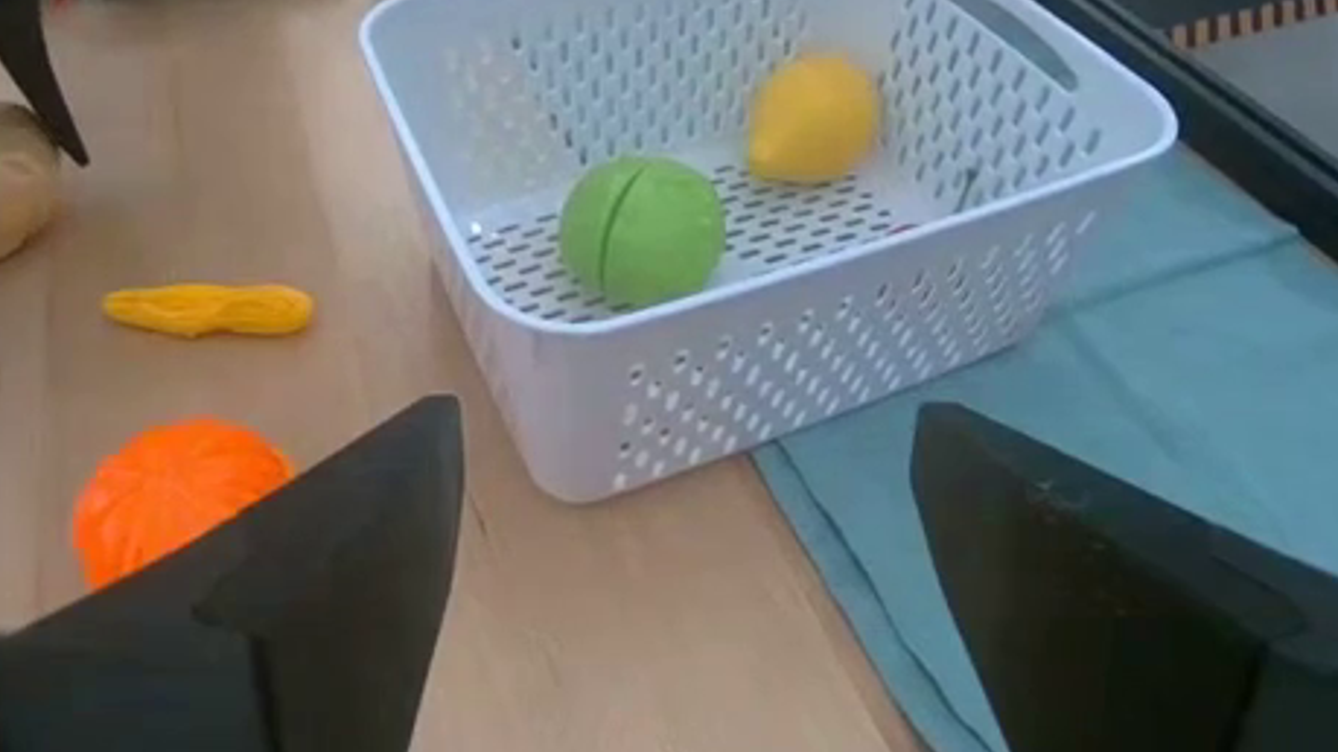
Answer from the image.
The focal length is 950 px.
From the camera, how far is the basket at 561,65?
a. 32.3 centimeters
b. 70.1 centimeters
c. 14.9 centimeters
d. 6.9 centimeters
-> a
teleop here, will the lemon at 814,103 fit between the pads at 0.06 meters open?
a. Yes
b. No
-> a
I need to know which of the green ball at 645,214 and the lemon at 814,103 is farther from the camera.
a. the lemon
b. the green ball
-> a
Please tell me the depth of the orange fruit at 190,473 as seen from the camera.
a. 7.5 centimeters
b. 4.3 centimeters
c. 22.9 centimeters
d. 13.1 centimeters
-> c
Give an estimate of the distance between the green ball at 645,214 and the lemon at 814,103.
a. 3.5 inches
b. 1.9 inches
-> a
